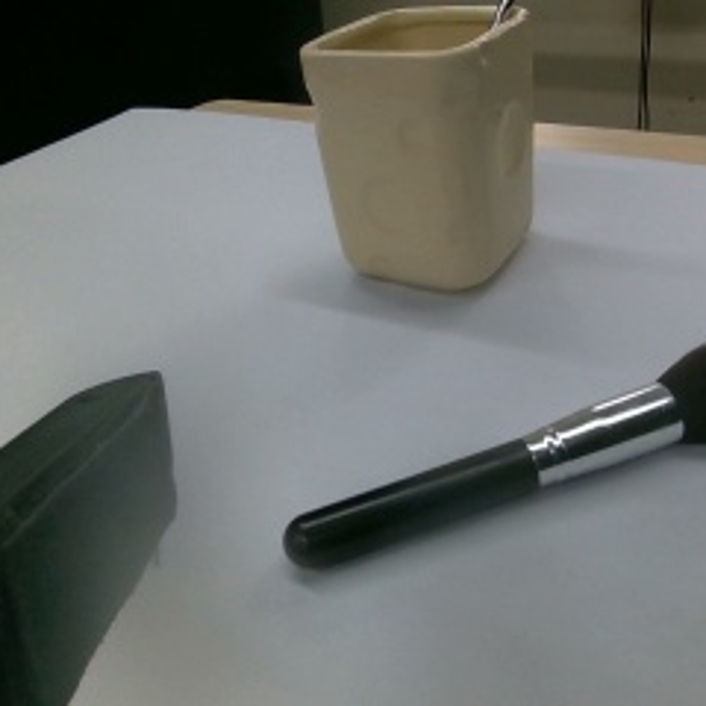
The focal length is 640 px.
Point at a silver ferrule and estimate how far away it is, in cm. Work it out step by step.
Position in the image: (622, 428)
Edges: (534, 460), (675, 408)
Apparent span = √((675 − 534)² + (460 − 408)²) = 150 px
Real span ≈ 4.9 cm
Depth = focal length × real span ÷ apparent span = 640 × 4.9 ÷ 150 = 20.9 cm
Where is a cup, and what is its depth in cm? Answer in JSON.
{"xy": [419, 83], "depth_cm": 23.8}
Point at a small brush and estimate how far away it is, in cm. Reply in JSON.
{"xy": [704, 404], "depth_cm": 20.3}
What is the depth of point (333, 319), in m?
0.298
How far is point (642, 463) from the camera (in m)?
0.209
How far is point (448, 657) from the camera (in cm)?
16.7
